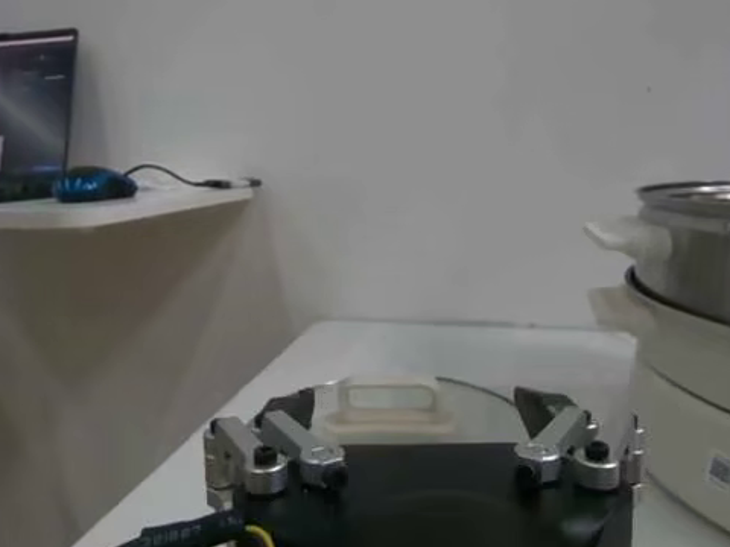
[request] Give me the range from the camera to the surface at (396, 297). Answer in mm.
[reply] 765
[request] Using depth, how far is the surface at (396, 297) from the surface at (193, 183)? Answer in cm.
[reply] 34.4
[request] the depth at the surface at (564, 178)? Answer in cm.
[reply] 67.0
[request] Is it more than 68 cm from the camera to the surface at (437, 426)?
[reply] No
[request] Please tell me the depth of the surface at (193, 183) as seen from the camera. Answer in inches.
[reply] 29.5
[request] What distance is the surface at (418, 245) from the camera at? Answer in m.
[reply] 0.739
